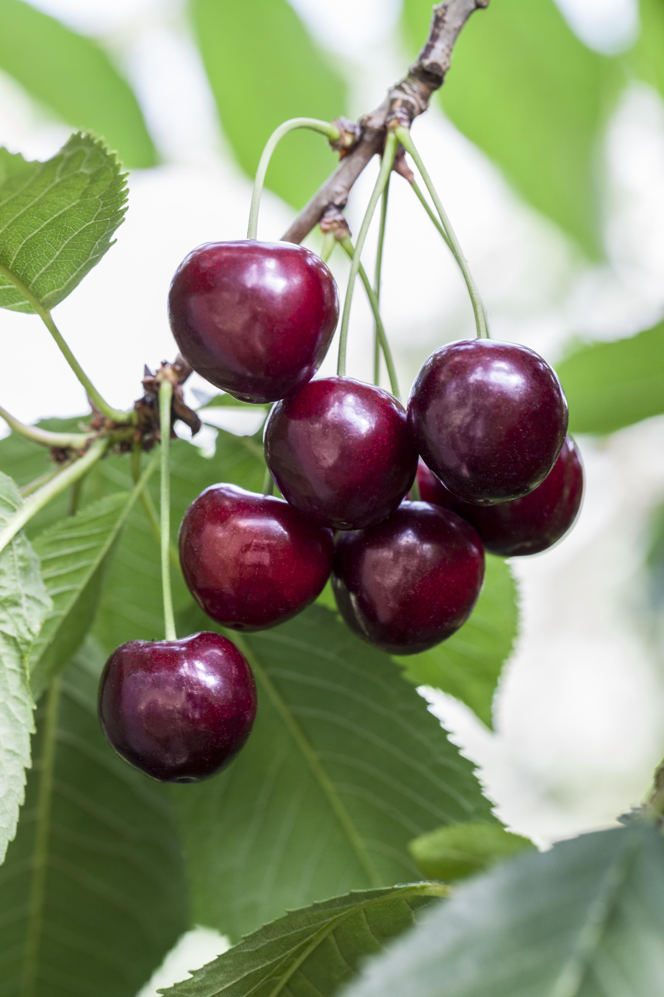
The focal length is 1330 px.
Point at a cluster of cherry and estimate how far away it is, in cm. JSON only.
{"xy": [335, 488], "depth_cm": 19.8}
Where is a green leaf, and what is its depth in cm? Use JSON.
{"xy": [320, 779], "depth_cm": 25.8}
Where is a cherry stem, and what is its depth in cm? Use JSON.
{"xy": [165, 504], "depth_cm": 22.1}
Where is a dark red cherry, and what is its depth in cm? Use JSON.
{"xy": [254, 315], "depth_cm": 19.3}
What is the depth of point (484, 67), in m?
0.314
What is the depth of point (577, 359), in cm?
28.6
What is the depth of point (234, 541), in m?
0.208
